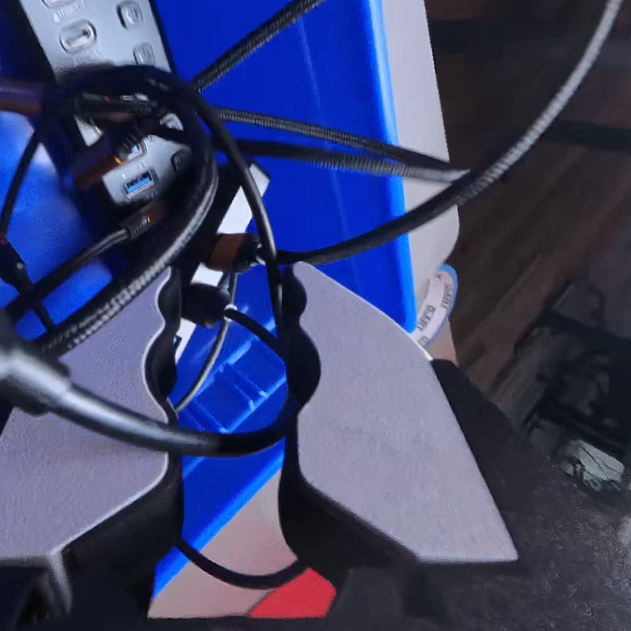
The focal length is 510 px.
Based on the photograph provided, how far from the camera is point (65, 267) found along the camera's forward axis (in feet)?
0.546

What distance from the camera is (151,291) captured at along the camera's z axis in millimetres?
107

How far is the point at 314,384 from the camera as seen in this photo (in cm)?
9.6

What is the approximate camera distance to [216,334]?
0.805 ft

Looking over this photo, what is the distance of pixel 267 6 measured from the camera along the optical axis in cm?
15.6

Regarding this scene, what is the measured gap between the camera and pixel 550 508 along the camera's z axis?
0.075 meters

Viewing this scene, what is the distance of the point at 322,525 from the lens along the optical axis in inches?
2.82

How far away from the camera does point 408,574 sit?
2.59 inches

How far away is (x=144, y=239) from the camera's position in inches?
7.82

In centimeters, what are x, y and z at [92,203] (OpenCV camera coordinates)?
(-9.8, -4.8, 20.4)
